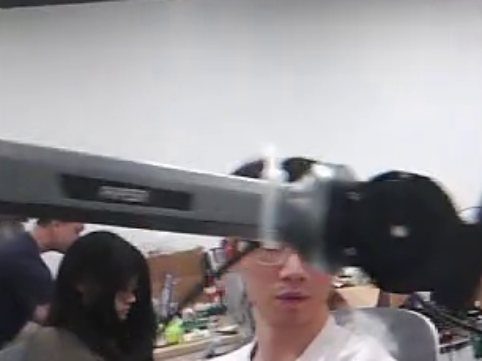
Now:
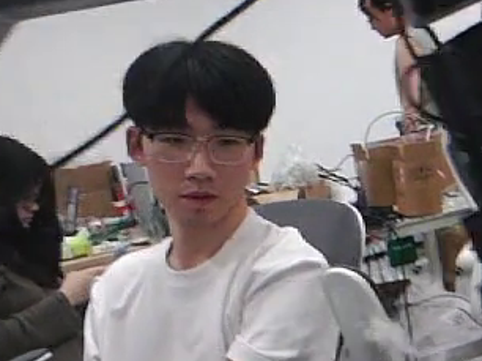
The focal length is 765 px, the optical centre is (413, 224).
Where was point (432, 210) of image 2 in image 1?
out of view
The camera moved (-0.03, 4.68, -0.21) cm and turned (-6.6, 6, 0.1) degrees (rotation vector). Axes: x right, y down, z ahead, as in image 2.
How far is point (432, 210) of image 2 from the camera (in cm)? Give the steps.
Match in image 1: out of view, so can't triangulate
Estimated depth ≈ 276.9 cm
